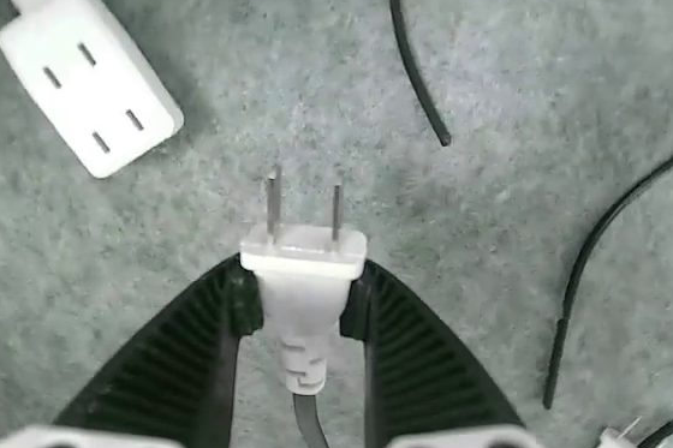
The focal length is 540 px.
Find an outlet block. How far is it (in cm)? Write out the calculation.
Position in the image: (90, 77)
Edges: (37, 104), (129, 36)
Size in pixels = sqrt((129 - 37)**2 + (104 - 36)**2) = 114 px
Real size ~ 3.3 cm
Depth = focal length * real size / size in pixels = 540 * 3.3 / 114 = 15.6 cm
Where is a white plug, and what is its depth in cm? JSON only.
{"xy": [302, 255], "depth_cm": 12.2}
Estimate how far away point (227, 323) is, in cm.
10.8
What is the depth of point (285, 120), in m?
0.187
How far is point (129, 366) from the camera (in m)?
0.089
